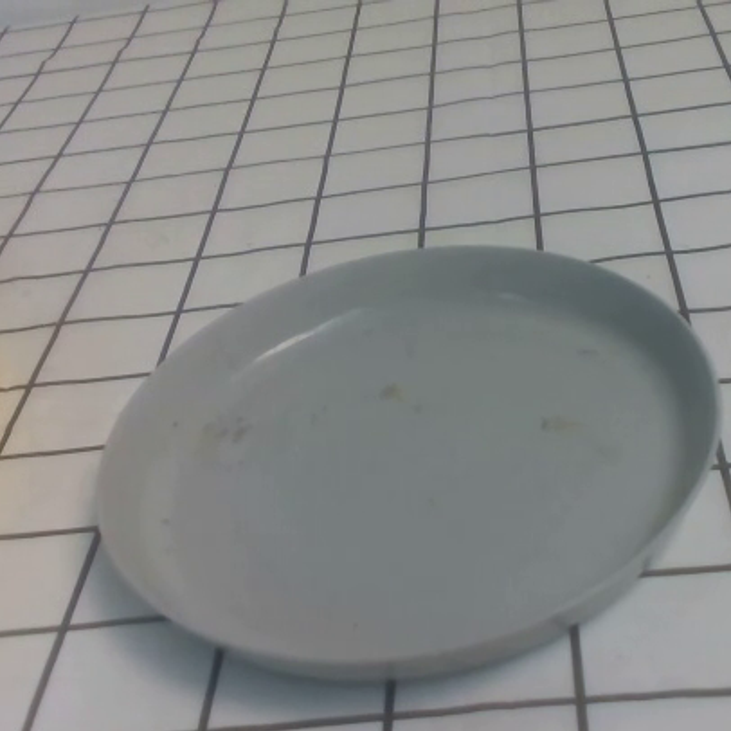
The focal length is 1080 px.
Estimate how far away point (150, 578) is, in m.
0.30
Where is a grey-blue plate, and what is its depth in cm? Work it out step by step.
Location: (416, 458)
Edges: (99, 495), (717, 433)
Apparent size = √((717 - 99)² + (495 - 433)²) = 621 px
Actual size ≈ 18.3 cm
Depth = focal length × actual size / apparent size = 1080 × 18.3 / 621 = 31.8 cm
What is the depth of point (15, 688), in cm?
29.1
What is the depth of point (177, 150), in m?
0.52
